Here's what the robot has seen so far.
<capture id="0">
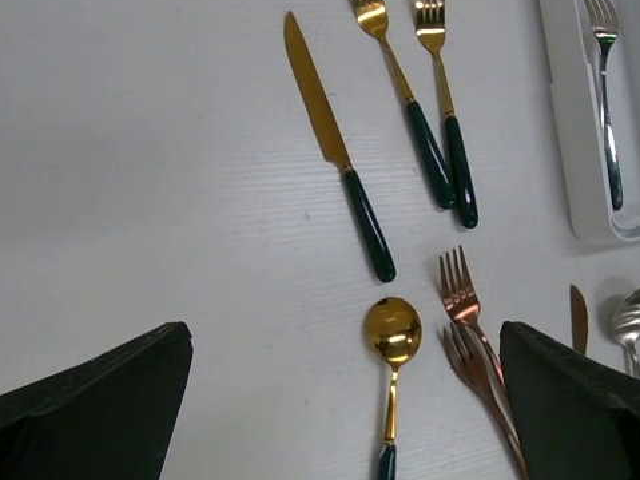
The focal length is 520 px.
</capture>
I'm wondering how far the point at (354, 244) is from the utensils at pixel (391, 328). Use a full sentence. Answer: As the crow flies, the utensils at pixel (391, 328) to the point at (354, 244) is 0.064 m.
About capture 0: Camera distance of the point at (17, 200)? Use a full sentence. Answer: The distance between the lens and the point at (17, 200) is 0.323 m.
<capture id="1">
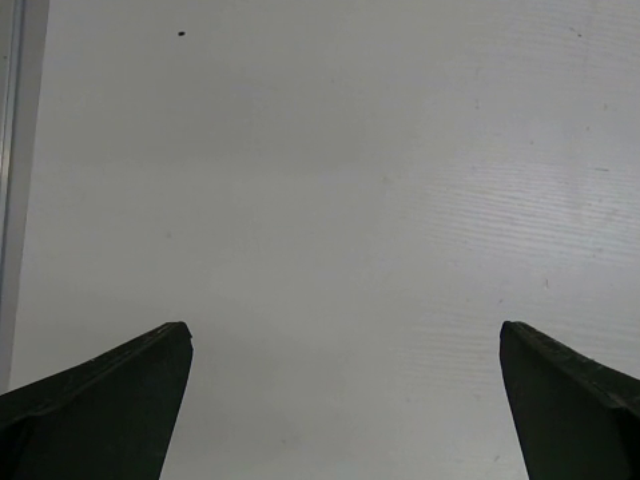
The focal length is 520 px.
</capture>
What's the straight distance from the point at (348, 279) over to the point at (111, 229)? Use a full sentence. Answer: The point at (348, 279) and the point at (111, 229) sit about 0.169 m from each other.
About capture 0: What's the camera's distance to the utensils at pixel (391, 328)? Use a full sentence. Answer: Along the camera's viewing axis, the utensils at pixel (391, 328) is 0.361 m out.
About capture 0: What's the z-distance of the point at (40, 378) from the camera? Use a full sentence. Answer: Looking through the camera, the point at (40, 378) is about 0.316 m away.
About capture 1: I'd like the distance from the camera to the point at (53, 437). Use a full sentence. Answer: Relative to the camera, the point at (53, 437) sits at a depth of 0.088 m.
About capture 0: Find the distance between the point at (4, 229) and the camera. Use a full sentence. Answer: The distance between the lens and the point at (4, 229) is 0.320 m.
